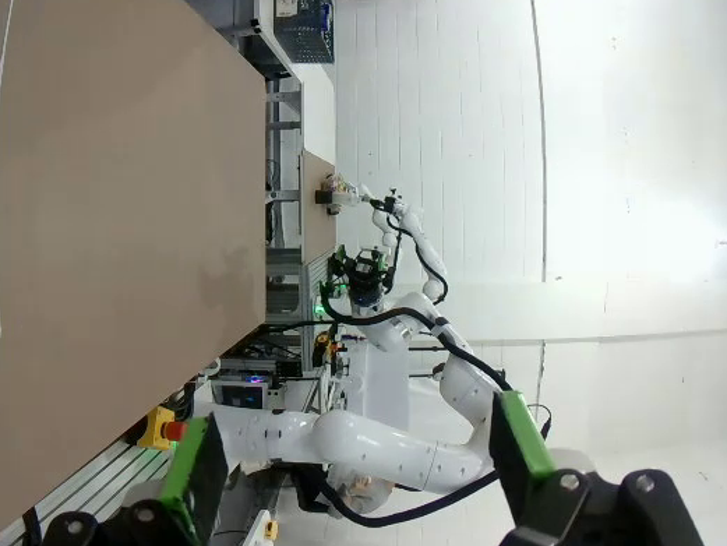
<question>Distance from the surface at <657, 233> to the surface at <469, 240>?</question>
<answer>A straight line from the surface at <469, 240> to the surface at <657, 233> would be 1.78 m long.</answer>
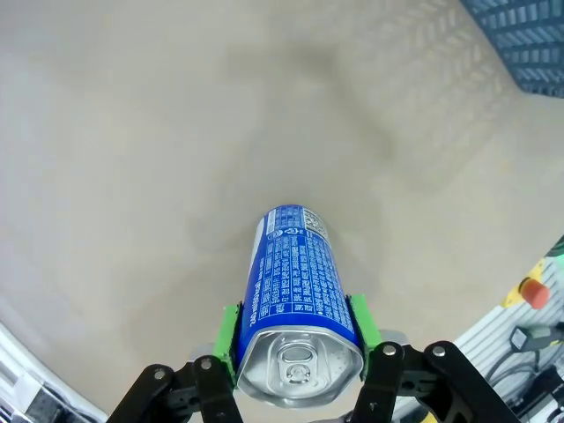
<question>Distance from the surface at <345, 334> to the surface at <403, 273>?</question>
<answer>A straight line from the surface at <403, 273> to the surface at <345, 334> would be 0.17 m long.</answer>
